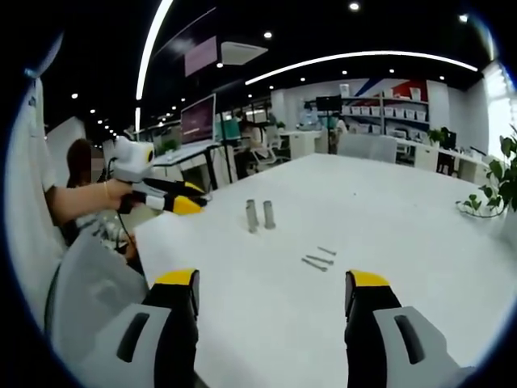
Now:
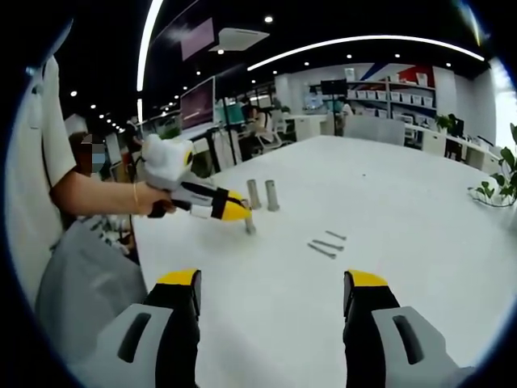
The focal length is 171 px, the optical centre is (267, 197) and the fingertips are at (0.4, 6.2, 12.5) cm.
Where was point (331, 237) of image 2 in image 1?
[322, 253]
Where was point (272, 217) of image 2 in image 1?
[269, 234]
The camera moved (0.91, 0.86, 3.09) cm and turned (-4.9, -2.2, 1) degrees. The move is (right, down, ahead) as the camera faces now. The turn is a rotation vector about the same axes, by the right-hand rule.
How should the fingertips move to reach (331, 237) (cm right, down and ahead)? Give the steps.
Same point in image 1: (322, 253)
Lens distortion: small
Without the rotation = (322, 253) rotated by (4.9, 2.2, -1) degrees = (329, 237)
Disparity in x = 329 - 331 = -2 px, too small to triangulate
Depth ≈ 26.6 cm
Right of the camera ≈ 10.7 cm
Down from the camera ≈ 6.7 cm
Offset = (right, down, depth) - fingertips = (10.7, 6.7, 26.6) - (0.4, 6.2, 12.5) = (10.3, 0.5, 14.1) cm
If I closed now, would that point be between the fingertips? no
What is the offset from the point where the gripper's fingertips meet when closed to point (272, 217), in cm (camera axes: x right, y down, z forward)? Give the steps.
Same point in image 1: (269, 234)
Lens distortion: small
Without the rotation = (269, 234) rotated by (4.9, 2.2, -1) degrees = (276, 219)
Disparity in x = 276 - 272 = 4 px, too small to triangulate
Depth ≈ 34.5 cm
Right of the camera = (x - centre x) * depth / focal length = (272 - 267) * 34.5 / 171 = 1.0 cm
Down from the camera = (y - centre y) * depth / focal length = (217 - 197) * 34.5 / 171 = 4.0 cm
Offset = (right, down, depth) - fingertips = (1.0, 4.0, 34.5) - (0.4, 6.2, 12.5) = (0.6, -2.2, 22.0) cm
If I closed now, would that point be between the fingertips? no
